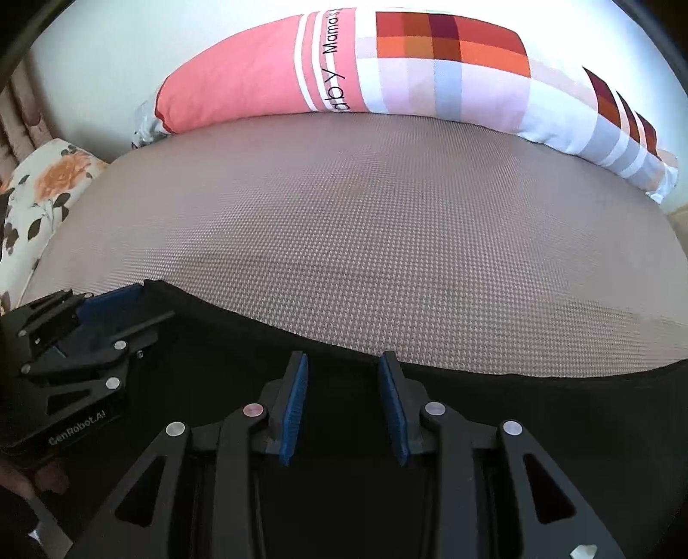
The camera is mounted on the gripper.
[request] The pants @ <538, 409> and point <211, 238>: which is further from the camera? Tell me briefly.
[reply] Point <211, 238>, by depth.
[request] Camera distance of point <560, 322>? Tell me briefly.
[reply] The depth is 0.123 metres.
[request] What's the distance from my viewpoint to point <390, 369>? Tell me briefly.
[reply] Point <390, 369> sits about 0.100 metres away.
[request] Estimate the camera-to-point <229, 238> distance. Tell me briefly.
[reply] Roughly 0.185 metres from the viewpoint.
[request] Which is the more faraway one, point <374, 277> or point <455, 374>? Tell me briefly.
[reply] I'd go with point <374, 277>.
